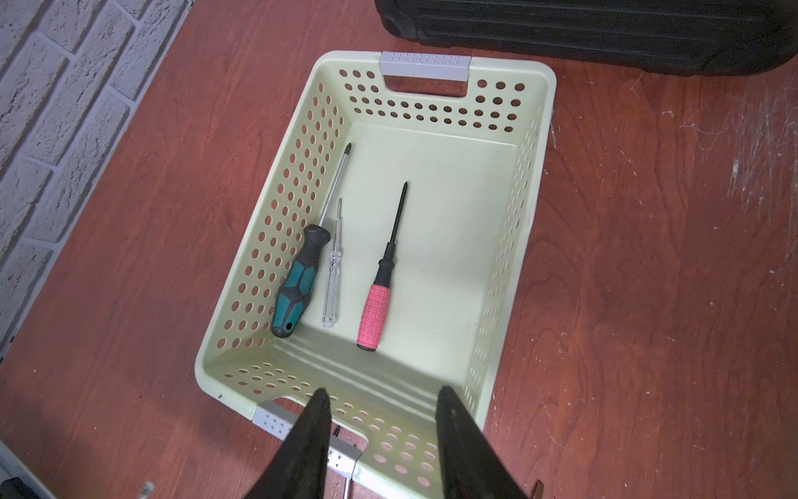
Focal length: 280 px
The teal-handled screwdriver @ <295, 290> sits 19.7 cm from the gripper's fingertips.
